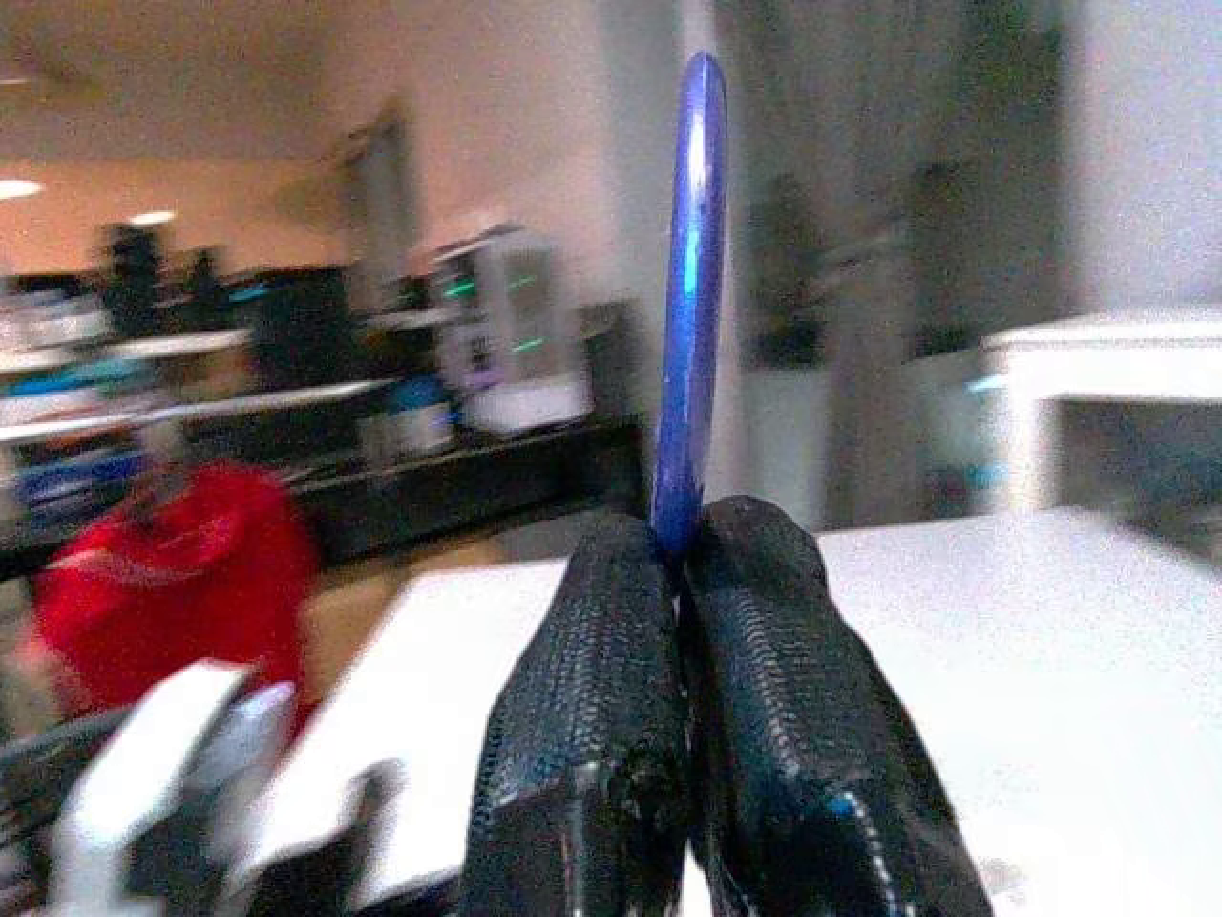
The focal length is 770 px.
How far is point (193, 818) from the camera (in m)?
0.170
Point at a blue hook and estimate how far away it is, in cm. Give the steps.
Pixel: (684, 287)
Edge pixels: (675, 558), (710, 55)
Span in pixels = √((710 − 675)² + (558 − 55)²) = 504 px
True span ≈ 5.6 cm
Distance = focal length × true span / span in pixels = 770 × 5.6 / 504 = 8.6 cm
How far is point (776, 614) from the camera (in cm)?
7.0
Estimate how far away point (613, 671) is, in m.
0.063
